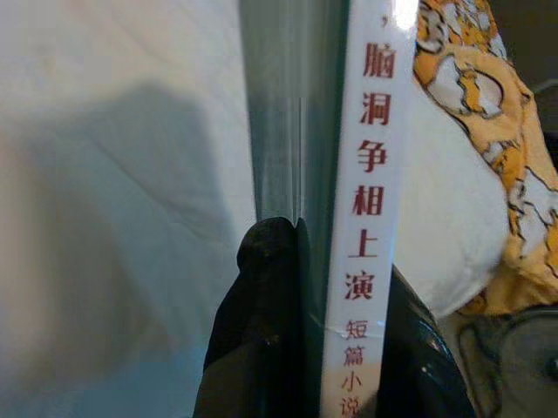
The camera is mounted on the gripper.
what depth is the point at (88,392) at 16.2 centimeters
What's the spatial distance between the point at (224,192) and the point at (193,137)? 4.3 centimeters
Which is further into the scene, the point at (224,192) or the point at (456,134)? the point at (456,134)
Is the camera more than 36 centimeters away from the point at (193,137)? no
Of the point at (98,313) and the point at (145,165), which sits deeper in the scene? the point at (145,165)
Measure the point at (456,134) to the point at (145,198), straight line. 56.8 centimeters
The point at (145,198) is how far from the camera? 20.5 centimeters
